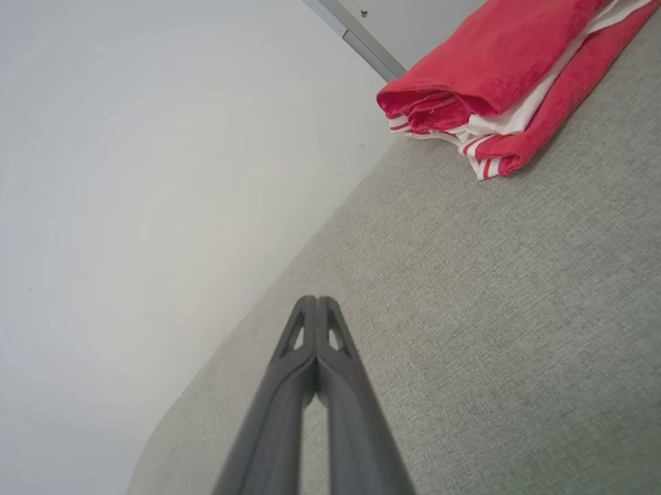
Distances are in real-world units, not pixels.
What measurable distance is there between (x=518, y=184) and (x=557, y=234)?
0.04 meters

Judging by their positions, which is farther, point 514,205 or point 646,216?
point 514,205

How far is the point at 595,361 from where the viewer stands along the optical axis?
0.429ft

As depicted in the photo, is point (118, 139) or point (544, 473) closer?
point (544, 473)

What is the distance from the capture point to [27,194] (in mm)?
486

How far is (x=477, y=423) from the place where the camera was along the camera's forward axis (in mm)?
153

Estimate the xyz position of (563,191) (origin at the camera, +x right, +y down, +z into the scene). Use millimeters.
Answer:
(118, -28, 175)

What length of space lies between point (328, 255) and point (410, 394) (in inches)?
7.15

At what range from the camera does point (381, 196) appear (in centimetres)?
31.6

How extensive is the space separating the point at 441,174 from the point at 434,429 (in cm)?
17.3

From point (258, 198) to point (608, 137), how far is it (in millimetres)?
483

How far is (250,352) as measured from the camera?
1.259 ft

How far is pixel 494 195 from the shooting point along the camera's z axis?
0.681 feet

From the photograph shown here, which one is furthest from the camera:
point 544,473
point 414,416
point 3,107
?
point 3,107

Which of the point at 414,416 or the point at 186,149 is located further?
the point at 186,149

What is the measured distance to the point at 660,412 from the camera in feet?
0.36

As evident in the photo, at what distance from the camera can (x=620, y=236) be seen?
0.474 ft

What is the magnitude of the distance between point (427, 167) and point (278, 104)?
0.34 meters

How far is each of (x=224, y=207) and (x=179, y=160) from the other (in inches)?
4.02

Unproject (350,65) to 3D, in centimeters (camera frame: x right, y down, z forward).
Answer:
(3.2, -28.5, 52.8)

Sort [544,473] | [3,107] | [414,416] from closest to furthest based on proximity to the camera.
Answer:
[544,473] → [414,416] → [3,107]

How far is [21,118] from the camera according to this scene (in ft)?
1.45

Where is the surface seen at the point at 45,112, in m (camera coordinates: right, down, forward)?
(-0.405, -0.193, 0.449)
